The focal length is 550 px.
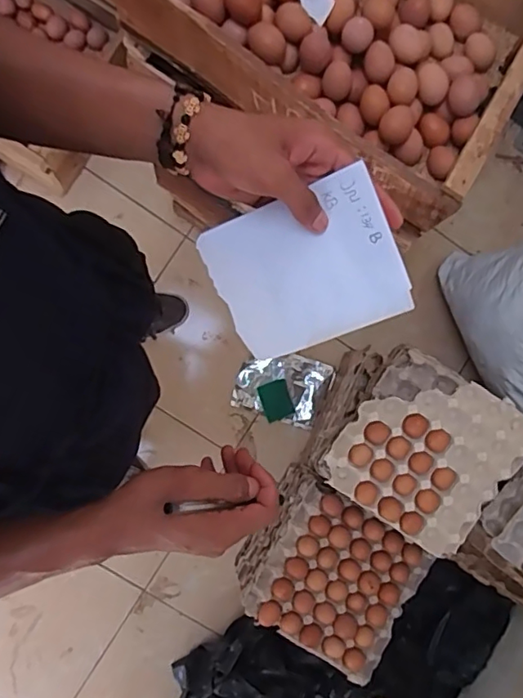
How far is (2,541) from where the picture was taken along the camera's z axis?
371mm

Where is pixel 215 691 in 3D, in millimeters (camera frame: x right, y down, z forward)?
(-103, 770, 1165)

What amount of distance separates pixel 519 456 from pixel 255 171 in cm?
78.9

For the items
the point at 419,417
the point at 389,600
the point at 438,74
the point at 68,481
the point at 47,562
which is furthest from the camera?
the point at 389,600

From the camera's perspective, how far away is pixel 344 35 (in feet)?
2.58

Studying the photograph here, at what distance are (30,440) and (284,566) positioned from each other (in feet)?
2.68

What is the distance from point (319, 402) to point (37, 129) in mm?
1109

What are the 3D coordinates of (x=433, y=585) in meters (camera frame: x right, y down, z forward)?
(0.440, 0.607, 1.331)

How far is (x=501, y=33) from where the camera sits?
2.812 feet

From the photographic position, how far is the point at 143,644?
4.364 ft

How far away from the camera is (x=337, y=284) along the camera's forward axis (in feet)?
1.36

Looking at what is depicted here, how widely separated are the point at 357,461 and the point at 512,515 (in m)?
0.30

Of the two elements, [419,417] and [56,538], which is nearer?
[56,538]

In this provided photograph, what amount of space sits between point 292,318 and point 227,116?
14.3 centimetres

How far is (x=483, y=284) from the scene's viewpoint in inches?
51.78

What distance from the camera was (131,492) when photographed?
377mm

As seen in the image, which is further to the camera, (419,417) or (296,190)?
(419,417)

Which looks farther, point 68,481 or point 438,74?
point 438,74

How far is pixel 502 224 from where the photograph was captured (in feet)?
4.95

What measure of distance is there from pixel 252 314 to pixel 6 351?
0.17 meters

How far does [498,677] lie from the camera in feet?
3.89

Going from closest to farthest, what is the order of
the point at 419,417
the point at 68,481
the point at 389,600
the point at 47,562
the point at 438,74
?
1. the point at 47,562
2. the point at 68,481
3. the point at 438,74
4. the point at 419,417
5. the point at 389,600

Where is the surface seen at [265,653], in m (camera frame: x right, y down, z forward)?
(0.009, 0.690, 1.176)
